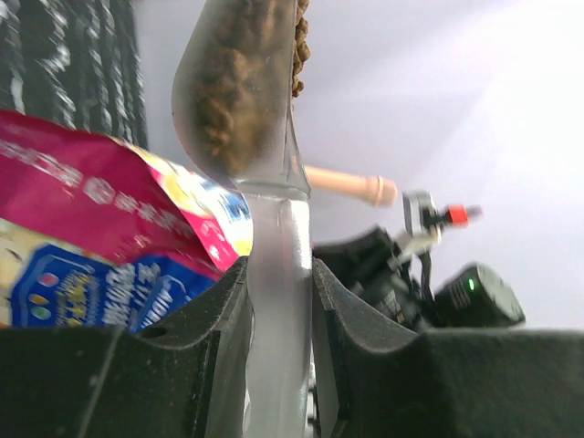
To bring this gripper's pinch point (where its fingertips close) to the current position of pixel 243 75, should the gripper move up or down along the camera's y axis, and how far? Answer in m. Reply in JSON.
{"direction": "up", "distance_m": 0.060}

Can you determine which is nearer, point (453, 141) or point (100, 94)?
point (100, 94)

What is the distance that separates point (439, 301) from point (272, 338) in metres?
0.290

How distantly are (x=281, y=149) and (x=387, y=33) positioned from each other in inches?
29.51

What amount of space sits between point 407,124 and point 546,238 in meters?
0.374

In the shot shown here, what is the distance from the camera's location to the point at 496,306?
321 mm

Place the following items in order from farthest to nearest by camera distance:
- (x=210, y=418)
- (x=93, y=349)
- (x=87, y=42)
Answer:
1. (x=87, y=42)
2. (x=210, y=418)
3. (x=93, y=349)

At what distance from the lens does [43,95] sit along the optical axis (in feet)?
1.577

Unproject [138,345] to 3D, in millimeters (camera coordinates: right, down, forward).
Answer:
(-16, 14, 39)

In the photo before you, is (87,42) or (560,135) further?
(560,135)

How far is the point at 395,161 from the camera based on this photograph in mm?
765

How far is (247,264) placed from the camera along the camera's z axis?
12.4 cm

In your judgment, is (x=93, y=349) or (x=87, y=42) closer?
(x=93, y=349)

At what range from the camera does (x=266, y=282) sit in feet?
0.396

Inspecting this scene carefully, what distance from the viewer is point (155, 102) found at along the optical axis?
0.806 meters

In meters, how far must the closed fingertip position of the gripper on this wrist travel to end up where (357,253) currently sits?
0.229

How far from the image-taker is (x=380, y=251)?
0.360m

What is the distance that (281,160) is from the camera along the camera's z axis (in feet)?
0.420

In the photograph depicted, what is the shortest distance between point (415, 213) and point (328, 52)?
540 mm

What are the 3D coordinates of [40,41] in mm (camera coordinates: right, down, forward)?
(-335, -247, 483)

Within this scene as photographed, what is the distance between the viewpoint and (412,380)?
0.037 meters

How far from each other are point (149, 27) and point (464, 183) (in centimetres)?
77.6

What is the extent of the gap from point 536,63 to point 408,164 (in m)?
0.315

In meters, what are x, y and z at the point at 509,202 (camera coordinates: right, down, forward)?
(0.469, -0.041, 0.740)

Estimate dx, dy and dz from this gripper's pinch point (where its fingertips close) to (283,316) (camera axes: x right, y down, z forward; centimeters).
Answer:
(0.1, 1.3, -2.9)

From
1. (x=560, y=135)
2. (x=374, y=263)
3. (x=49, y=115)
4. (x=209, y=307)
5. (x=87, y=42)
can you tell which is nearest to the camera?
(x=209, y=307)

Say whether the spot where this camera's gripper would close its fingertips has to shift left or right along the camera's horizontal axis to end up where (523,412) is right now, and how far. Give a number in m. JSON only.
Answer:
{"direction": "right", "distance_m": 0.022}
